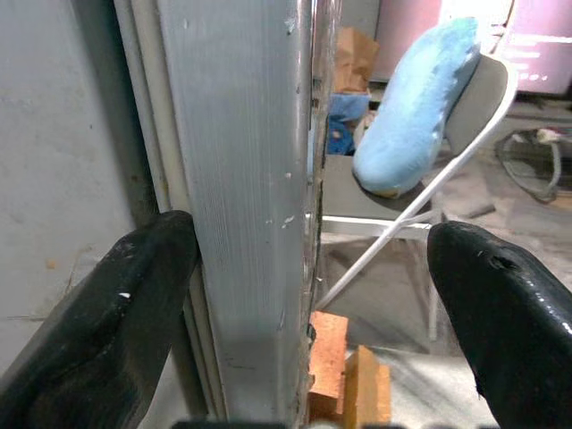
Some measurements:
From this vantage point, how far off is the point at (554, 289) in m? Number only.
0.064
Depth reading at the point at (174, 72) in m? Number only.
0.073
Please tell me the depth of the point at (466, 280) as seen from the camera. I need it in m. Number only.
0.084
Could you estimate how far the point at (230, 382) is from the camera in m? Number only.
0.130
Camera-to-point at (452, 382) range in m? Number only.
0.912
